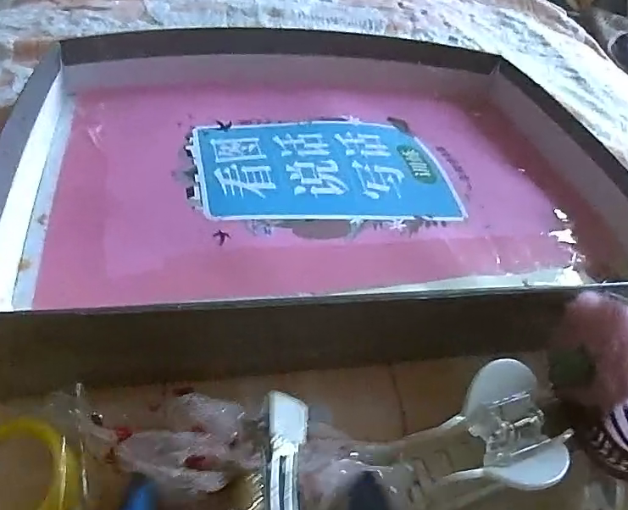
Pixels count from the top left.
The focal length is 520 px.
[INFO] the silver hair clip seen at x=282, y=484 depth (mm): 106
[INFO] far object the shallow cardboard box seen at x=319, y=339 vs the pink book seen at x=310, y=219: pink book
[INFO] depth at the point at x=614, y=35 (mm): 1297
